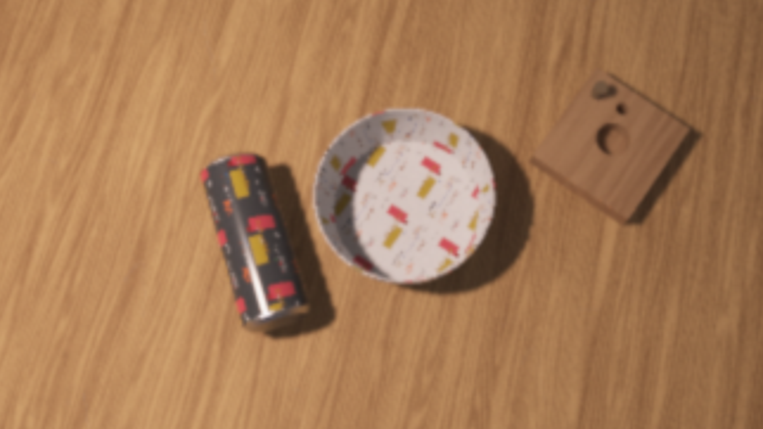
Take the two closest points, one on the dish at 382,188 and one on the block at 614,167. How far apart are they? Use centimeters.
5 cm

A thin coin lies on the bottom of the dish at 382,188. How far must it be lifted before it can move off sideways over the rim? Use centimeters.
5 cm

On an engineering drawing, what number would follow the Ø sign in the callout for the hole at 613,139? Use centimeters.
3 cm

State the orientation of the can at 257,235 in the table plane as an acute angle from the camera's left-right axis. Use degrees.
72 deg

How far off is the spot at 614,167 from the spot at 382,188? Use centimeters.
19 cm

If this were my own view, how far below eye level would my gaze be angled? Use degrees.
75 deg

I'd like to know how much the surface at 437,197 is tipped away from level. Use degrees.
0 deg

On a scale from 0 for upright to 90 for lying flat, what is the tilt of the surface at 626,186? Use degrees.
90 deg

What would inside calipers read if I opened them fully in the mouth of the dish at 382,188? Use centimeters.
14 cm

